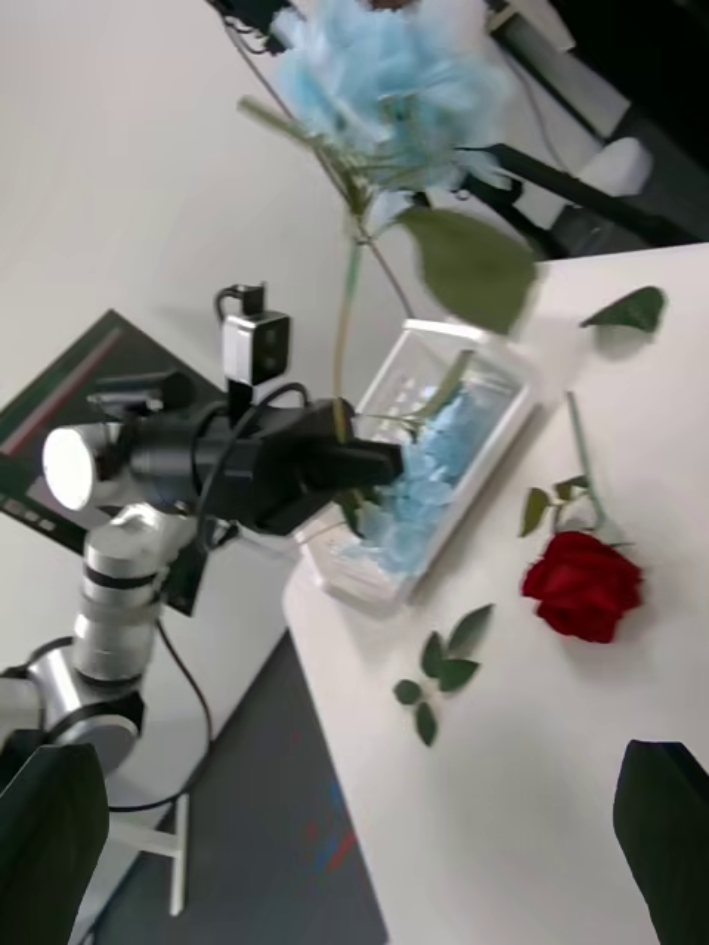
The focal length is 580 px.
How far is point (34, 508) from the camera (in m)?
1.41
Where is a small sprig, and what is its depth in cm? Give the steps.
Location: (442, 665)
Edge pixels: (414, 714), (477, 609)
Apparent span = √((477 - 414)² + (714 - 609)²) = 122 px
Physical span ≈ 13.4 cm
Depth = focal length × physical span / apparent span = 580 × 13.4 / 122 = 63.7 cm
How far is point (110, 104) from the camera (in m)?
2.01
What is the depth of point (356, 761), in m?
0.69
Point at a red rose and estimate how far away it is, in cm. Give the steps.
Location: (579, 585)
Edge pixels: (553, 628), (612, 549)
Apparent span = √((612 - 553)² + (628 - 549)²) = 99 px
Physical span ≈ 8.3 cm
Depth = focal length × physical span / apparent span = 580 × 8.3 / 99 = 48.6 cm
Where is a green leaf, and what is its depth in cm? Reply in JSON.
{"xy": [643, 310], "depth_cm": 61.3}
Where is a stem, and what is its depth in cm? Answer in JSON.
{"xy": [579, 437], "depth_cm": 62.4}
